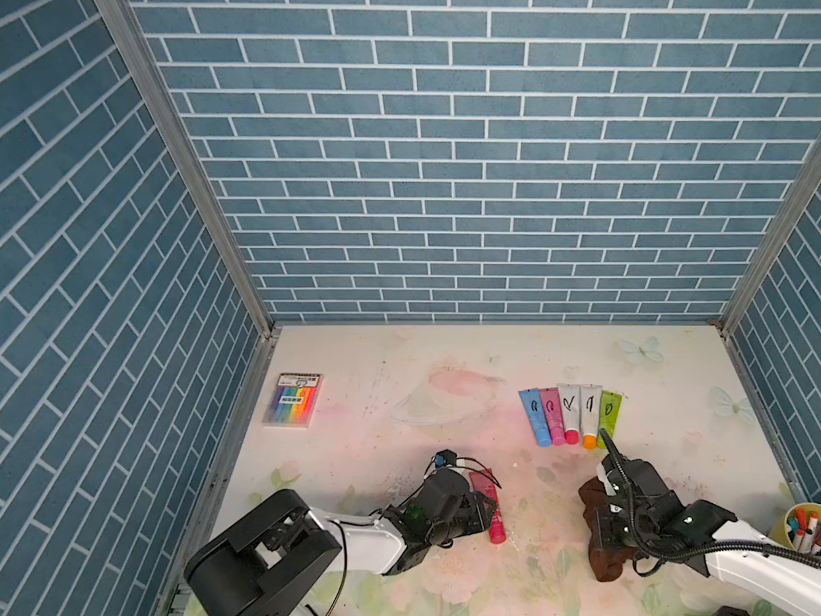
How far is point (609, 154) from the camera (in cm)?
93.0
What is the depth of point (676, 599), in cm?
82.9
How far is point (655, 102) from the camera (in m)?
0.860
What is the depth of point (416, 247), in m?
1.094
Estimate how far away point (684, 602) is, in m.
0.823
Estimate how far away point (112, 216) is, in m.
0.751
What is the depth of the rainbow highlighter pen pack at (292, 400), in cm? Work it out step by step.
Real size ≈ 12.5 cm
Edges: (285, 427), (299, 373)
Size in the image = √((299 - 285)² + (427 - 373)²) = 56 px
Focal length ≈ 490 px
Depth = focal length × real size / size in the image = 490 × 12.5 / 56 = 109.4 cm
